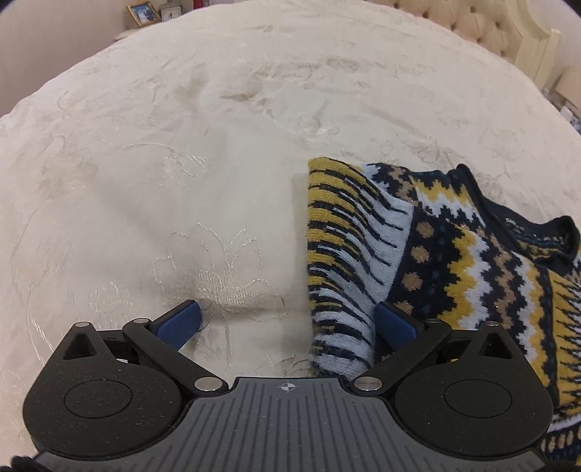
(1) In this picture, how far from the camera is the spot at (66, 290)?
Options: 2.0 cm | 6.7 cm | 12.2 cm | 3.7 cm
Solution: 12.2 cm
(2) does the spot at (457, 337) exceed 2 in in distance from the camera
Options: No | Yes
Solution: Yes
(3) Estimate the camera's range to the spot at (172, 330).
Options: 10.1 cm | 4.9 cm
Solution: 10.1 cm
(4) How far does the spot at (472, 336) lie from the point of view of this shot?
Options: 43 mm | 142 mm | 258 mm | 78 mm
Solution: 78 mm
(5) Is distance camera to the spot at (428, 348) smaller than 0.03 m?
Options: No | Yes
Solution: No
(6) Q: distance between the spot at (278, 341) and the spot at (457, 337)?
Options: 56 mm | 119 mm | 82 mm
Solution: 82 mm
